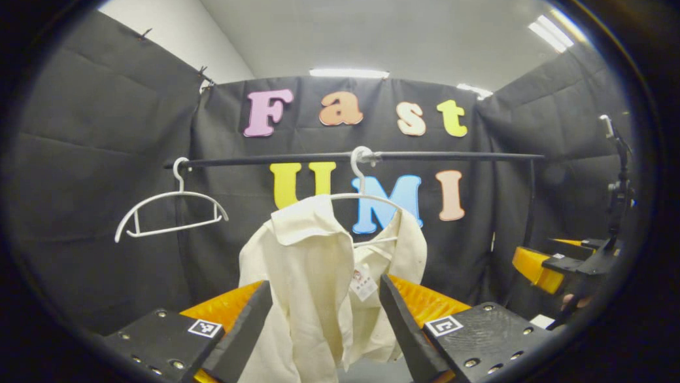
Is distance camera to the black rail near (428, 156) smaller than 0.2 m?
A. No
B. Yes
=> A. No
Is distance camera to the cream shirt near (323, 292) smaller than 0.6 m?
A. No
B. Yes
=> B. Yes
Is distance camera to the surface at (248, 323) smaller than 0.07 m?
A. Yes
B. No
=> B. No
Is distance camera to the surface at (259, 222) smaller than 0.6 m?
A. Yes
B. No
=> B. No
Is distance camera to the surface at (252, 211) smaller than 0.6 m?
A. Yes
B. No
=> B. No
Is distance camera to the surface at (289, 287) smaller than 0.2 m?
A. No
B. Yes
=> A. No
